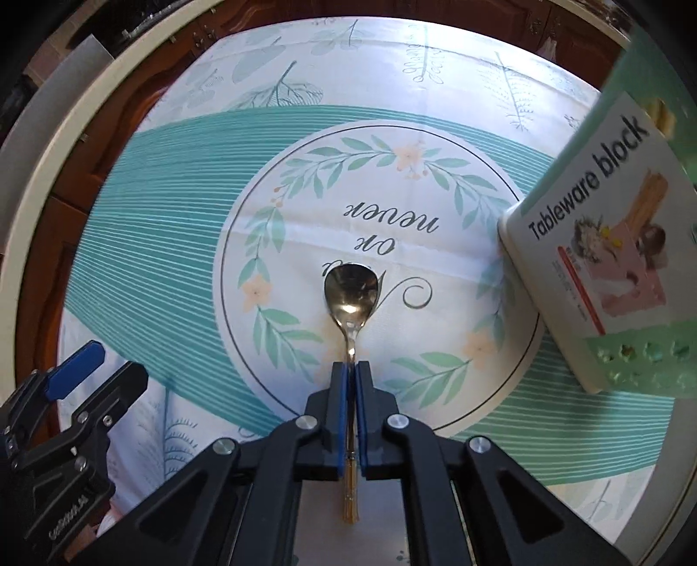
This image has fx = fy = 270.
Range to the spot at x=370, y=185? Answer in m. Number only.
0.162
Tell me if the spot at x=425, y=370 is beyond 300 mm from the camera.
No
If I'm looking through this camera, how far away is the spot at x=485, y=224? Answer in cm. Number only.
14.9
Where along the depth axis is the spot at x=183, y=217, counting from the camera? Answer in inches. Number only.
7.1
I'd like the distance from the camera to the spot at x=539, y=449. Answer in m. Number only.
0.119
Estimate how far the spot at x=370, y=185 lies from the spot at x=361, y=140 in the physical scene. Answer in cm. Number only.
4.2
